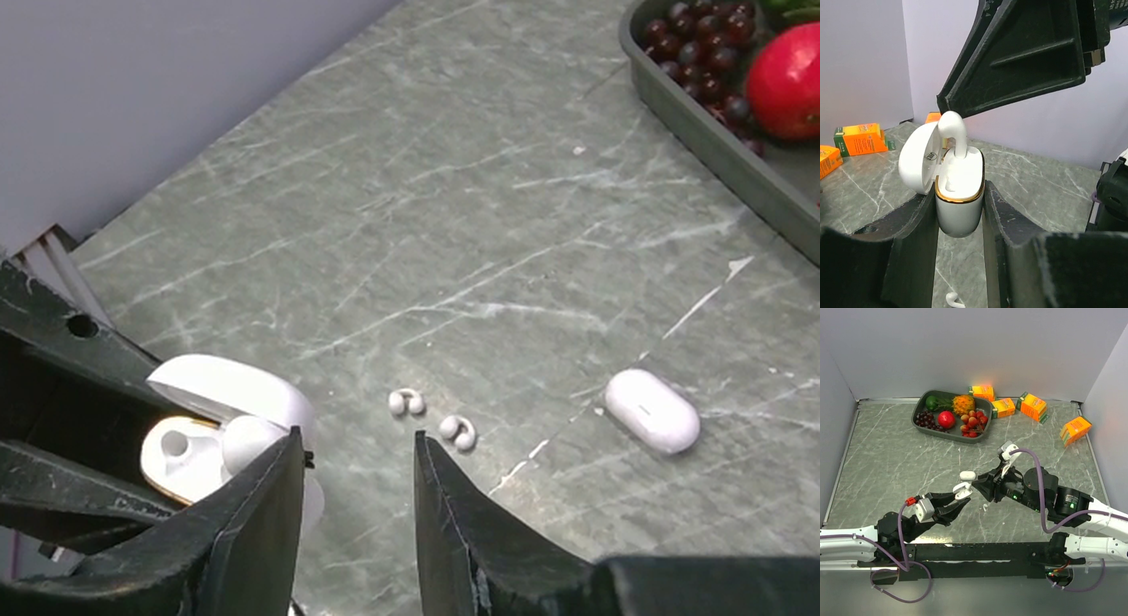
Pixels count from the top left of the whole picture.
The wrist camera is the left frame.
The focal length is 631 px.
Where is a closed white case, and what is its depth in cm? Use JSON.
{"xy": [652, 410], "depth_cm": 42.0}
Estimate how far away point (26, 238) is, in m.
0.691
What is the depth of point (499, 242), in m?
0.545
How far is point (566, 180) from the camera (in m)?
0.557
